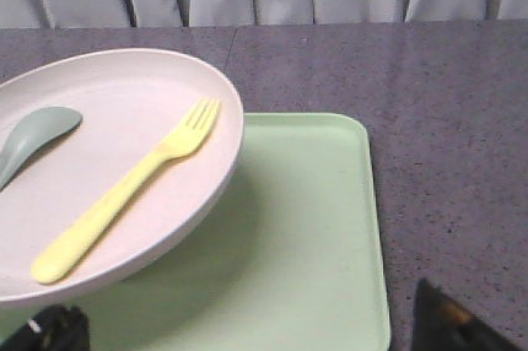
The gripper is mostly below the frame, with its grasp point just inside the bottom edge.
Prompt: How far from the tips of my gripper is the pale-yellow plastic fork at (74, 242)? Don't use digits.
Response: two hundred forty-nine millimetres

